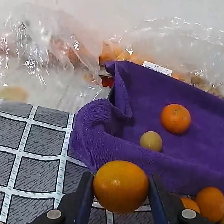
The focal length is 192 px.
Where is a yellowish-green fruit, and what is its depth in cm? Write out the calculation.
Position in the image: (151, 141)
Endpoints: (141, 136), (162, 143)
Size in the image = sqrt((162 - 141)^2 + (143 - 136)^2) = 22 px
Actual size: about 2.3 cm
Distance = focal length * actual size / size in the image = 192 * 2.3 / 22 = 20.1 cm
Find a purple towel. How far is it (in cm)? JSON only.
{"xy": [201, 153], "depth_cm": 23.3}
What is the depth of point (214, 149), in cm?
24.9
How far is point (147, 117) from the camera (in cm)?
25.5
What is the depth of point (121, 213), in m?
0.107
